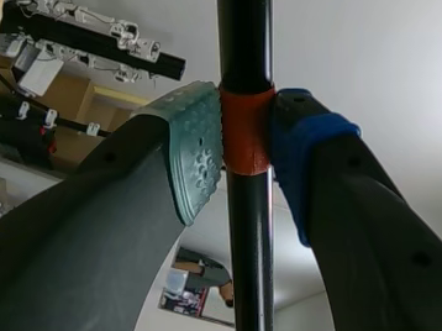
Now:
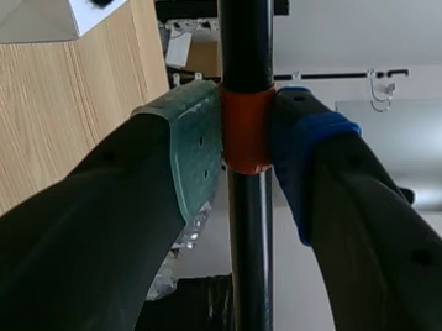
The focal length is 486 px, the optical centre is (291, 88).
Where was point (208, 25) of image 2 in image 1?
[86, 59]
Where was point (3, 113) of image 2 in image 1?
out of view
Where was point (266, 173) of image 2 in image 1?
on the gripper
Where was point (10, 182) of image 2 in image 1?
out of view
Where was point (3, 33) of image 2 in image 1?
out of view
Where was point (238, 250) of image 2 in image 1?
on the gripper
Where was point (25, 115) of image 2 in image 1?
out of view
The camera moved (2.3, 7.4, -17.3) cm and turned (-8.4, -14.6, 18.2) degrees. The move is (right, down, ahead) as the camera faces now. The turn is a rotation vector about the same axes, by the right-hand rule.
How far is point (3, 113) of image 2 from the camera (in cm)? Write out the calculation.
In image 1: out of view, so can't triangulate
Depth by eye ≈ 38.0 cm
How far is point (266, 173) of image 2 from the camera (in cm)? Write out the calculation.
In image 1: it moves with the camera, so can't triangulate
Depth by eye ≈ 13.1 cm
